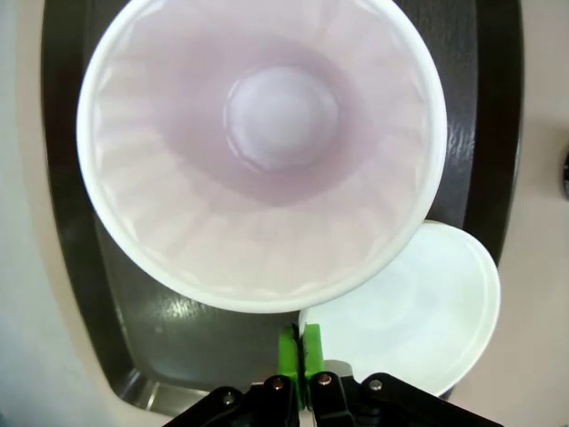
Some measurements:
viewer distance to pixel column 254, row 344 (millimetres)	229
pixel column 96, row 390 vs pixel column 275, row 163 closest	pixel column 275, row 163
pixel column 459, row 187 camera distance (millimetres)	187
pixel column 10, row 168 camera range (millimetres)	183
